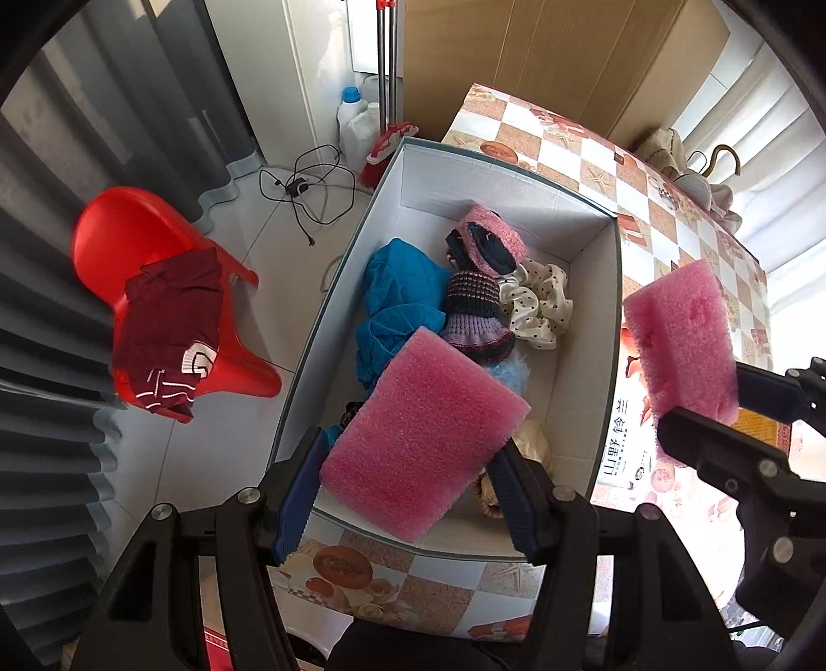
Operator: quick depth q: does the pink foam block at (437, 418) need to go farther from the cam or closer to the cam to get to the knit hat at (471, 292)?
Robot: farther
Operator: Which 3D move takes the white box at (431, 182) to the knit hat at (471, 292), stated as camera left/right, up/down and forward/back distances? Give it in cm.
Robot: 3 cm to the right, 11 cm down and 3 cm back
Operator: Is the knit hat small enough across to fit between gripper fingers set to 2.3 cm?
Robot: no
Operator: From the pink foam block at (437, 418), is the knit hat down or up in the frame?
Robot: up
